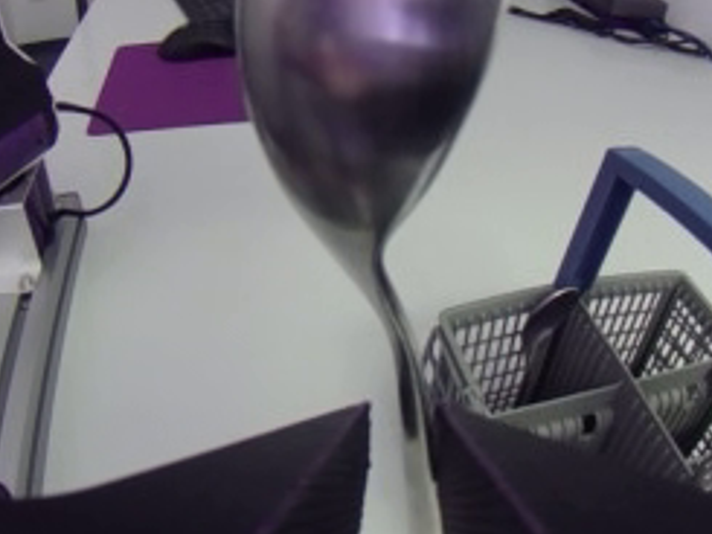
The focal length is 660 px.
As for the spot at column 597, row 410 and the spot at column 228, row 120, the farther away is the spot at column 228, row 120.
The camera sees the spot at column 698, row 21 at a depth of 952 mm.
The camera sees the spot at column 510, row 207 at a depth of 582 mm.
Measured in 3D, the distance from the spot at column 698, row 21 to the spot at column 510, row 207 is 675 mm.
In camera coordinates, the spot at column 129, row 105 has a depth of 706 mm.
